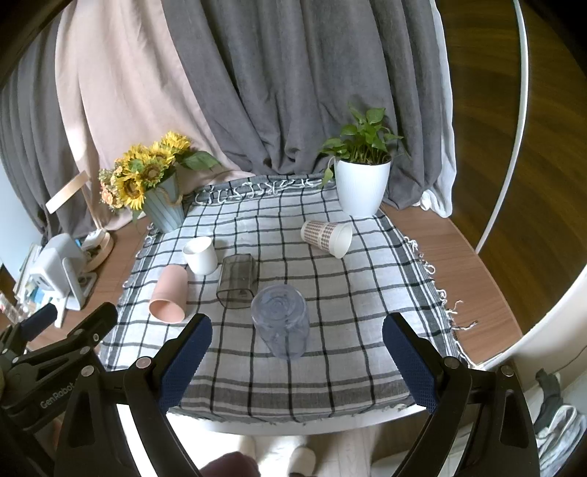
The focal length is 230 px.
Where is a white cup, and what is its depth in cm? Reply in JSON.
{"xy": [198, 250], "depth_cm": 45.8}
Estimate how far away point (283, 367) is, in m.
0.315
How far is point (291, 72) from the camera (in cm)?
41.2
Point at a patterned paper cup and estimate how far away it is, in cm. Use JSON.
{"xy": [333, 237], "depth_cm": 43.4}
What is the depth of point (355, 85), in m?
0.435
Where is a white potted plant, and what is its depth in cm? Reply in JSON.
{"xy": [361, 155], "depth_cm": 49.6}
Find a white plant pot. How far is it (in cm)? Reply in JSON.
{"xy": [361, 184], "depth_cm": 49.1}
